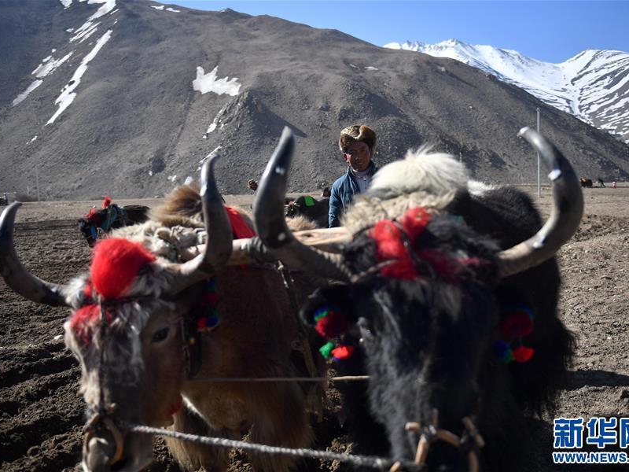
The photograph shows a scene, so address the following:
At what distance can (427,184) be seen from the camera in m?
3.46

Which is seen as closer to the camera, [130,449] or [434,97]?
[130,449]

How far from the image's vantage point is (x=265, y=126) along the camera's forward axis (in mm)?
64328

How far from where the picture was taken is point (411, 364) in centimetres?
255

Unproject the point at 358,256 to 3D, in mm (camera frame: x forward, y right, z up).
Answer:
(2914, 246, -118)

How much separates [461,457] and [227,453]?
8.53ft

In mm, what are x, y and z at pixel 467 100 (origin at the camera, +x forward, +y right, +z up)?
(74894, 22073, 19589)

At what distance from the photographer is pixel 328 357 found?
367cm

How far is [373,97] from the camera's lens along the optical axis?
230ft

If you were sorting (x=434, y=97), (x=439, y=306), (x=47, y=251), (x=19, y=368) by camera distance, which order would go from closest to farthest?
(x=439, y=306) < (x=19, y=368) < (x=47, y=251) < (x=434, y=97)

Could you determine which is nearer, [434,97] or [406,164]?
[406,164]

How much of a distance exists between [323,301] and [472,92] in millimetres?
81478

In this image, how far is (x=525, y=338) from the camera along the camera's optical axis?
156 inches

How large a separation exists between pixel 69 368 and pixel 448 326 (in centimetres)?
558

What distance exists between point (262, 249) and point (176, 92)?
8058cm

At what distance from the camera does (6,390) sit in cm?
574

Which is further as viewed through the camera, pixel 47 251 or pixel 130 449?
pixel 47 251

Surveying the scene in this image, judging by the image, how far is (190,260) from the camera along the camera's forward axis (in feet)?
11.0

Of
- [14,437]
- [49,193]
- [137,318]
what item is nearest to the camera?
[137,318]

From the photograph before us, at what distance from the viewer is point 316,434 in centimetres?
510

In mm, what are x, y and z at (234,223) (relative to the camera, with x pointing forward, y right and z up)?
(4168, -648, 105)

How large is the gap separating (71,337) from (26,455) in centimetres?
235

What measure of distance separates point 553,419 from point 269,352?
2.91 metres
